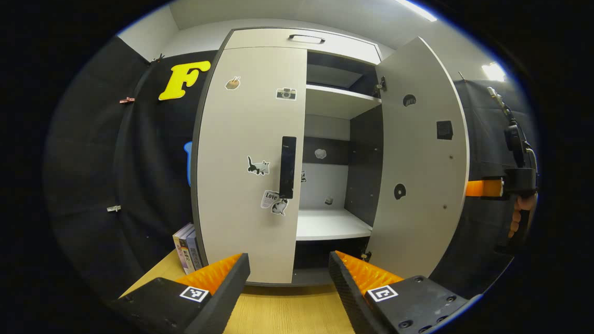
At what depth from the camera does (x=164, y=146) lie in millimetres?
653

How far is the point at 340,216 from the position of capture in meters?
0.590

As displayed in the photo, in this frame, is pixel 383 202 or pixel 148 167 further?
pixel 148 167

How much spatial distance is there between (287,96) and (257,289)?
0.743m

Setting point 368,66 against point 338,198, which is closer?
point 368,66

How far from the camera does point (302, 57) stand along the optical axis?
378 millimetres

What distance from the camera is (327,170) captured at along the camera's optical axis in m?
0.697

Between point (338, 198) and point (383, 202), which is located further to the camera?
point (338, 198)

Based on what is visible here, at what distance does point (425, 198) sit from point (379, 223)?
0.604 feet

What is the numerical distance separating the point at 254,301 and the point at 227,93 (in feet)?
2.485

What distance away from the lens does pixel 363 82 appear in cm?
51.2

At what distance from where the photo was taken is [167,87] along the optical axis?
628 millimetres

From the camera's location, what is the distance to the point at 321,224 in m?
0.503

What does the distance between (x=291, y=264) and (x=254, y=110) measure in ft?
1.500

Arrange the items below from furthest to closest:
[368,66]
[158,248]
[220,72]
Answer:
1. [158,248]
2. [368,66]
3. [220,72]

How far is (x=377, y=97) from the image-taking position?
43.8 cm

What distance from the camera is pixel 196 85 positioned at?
685 mm

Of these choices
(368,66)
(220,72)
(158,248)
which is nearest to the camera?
(220,72)

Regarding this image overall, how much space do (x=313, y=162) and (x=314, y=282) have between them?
1.741 feet

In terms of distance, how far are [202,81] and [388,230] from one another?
3.580ft

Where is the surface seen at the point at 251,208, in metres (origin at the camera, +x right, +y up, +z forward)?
(-0.105, -0.109, 0.364)

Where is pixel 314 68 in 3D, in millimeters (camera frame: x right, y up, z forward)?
(68, 409, 505)

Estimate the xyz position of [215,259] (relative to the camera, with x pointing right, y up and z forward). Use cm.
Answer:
(-22.6, -29.1, 35.3)
